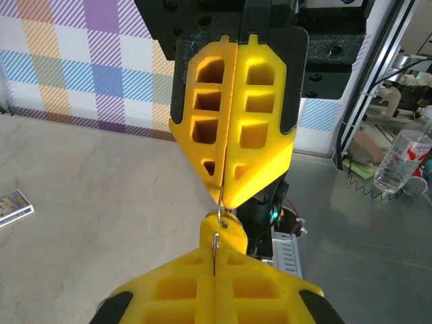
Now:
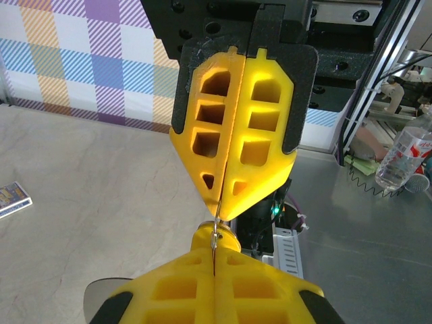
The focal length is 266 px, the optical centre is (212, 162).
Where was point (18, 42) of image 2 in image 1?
[20, 53]
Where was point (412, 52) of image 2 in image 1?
[406, 58]
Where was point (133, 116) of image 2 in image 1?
[133, 123]
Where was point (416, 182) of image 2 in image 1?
[414, 185]
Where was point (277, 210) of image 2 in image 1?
[275, 214]
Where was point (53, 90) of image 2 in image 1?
[54, 99]
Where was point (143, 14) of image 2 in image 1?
[141, 24]
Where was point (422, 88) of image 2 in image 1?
[421, 91]
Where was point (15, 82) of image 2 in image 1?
[17, 92]
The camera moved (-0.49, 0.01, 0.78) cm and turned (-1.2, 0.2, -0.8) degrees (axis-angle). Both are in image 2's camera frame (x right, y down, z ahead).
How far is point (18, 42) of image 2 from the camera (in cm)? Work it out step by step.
In image 1: (20, 53)
Lens distortion: small
Corrected for the turn = (20, 53) rotated by (1.2, -0.2, 0.8) degrees = (18, 43)
Disparity in y = 43 − 42 = 1 px, too small to triangulate
Estimated depth ≈ 73.0 cm
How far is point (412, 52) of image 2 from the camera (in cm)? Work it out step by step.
In image 1: (406, 58)
Lens distortion: small
Corrected for the turn = (406, 58) rotated by (1.2, -0.2, 0.8) degrees = (408, 55)
Disparity in x = 408 − 412 = -4 px, too small to triangulate
Estimated depth ≈ 60.1 cm
